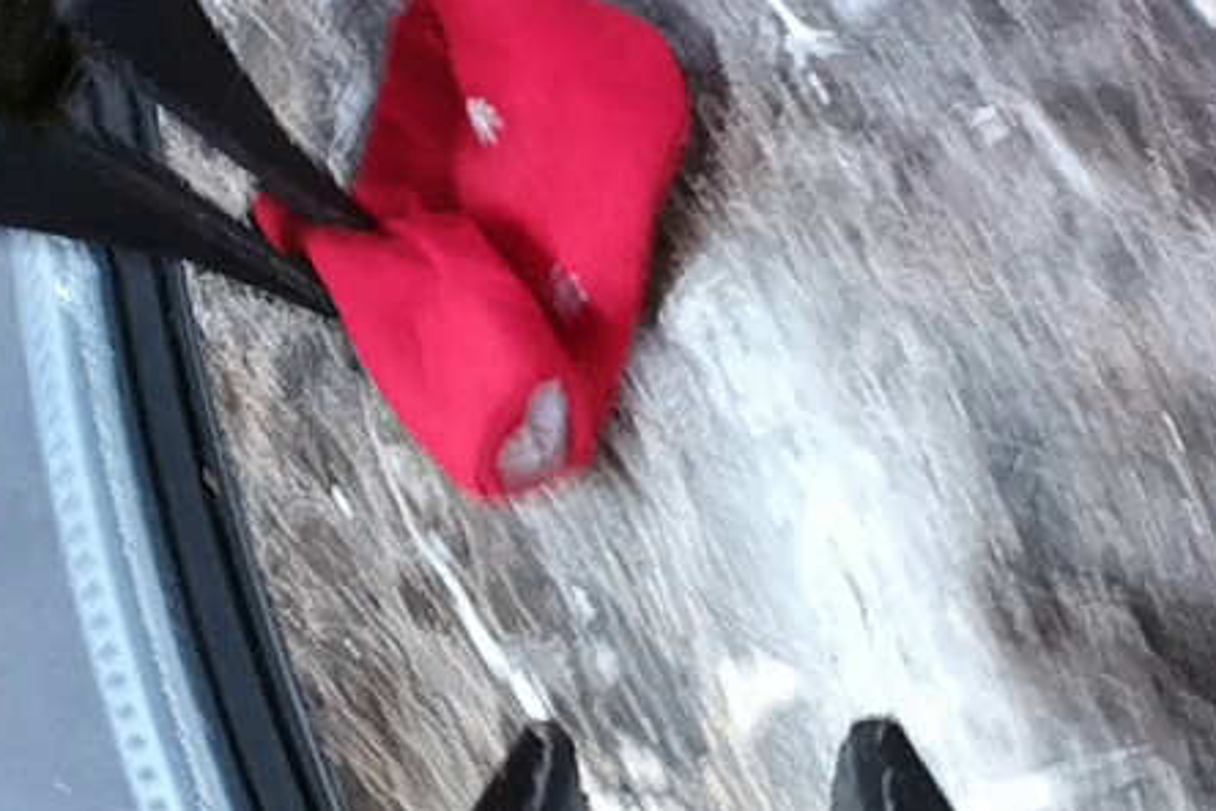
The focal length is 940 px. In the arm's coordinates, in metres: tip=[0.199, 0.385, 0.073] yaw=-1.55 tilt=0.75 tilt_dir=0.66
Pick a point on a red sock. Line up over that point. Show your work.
Red sock: pixel (524, 152)
Spot straight below the gripper: (922, 627)
Error right in the picture ≈ -0.064 m
Error up in the picture ≈ 0.077 m
Picture right, in the arm's axes = (cos(yaw), sin(yaw)) = (cos(-1.55), sin(-1.55)) = (0.021, -1.000)
Picture up, in the arm's axes = (-sin(yaw), cos(yaw)) = (1.000, 0.021)
Move = error right · picture right + error up · picture up = -0.064 · (0.021, -1.000) + 0.077 · (1.000, 0.021) = (0.076, 0.066) m
New position = tip + move = (0.199, 0.385) + (0.076, 0.066) = (0.275, 0.451) m
Distance to move = √(0.076² + 0.066²) = 0.101 m
Lined up before moving (within 0.02 m)? 0.101 ≥ 0.02, so no
